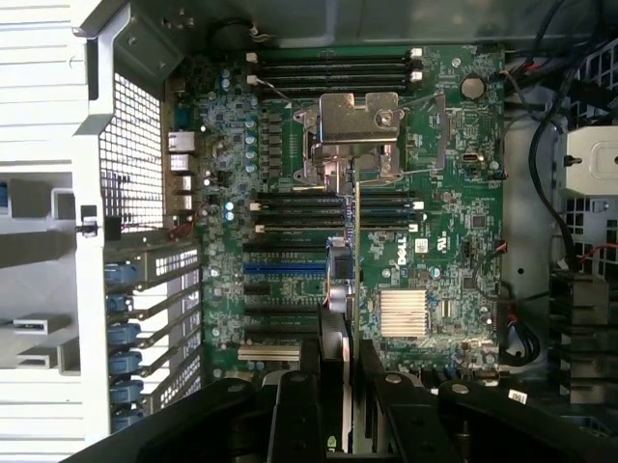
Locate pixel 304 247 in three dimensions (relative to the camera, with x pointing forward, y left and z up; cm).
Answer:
(35.8, 0.3, -1.1)

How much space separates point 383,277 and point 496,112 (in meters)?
0.182

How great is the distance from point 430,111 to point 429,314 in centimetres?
18.8

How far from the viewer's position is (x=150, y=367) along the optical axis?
0.874 ft

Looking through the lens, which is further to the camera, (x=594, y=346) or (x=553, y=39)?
(x=553, y=39)

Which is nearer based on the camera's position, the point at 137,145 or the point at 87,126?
the point at 87,126

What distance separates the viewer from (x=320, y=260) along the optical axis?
14.17 inches

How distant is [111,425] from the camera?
0.230 meters

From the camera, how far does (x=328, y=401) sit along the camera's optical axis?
0.424ft

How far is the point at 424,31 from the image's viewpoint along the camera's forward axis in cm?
32.4

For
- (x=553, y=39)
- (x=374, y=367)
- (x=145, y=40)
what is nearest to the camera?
(x=374, y=367)

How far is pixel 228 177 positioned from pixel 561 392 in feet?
1.090

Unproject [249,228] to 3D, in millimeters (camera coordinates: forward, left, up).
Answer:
(364, 56, 8)

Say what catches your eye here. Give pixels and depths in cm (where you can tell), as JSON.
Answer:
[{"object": "silver CPU socket", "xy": [388, 165]}, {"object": "gpu", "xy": [349, 288], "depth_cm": 14.5}]

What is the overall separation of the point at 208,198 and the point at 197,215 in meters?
0.020

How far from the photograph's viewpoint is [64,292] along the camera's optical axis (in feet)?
1.294

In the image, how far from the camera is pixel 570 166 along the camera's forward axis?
0.859 ft

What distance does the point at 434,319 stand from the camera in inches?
14.05
